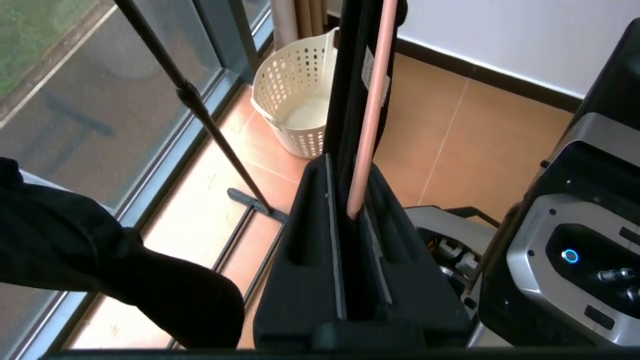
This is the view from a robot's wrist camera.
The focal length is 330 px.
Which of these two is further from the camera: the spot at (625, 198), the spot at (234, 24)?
spot at (234, 24)
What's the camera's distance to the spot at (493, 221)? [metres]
1.07
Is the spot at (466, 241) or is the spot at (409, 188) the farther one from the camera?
spot at (409, 188)
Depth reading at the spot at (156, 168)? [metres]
1.38
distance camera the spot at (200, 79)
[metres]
1.45
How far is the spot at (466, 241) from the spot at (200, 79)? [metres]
1.26
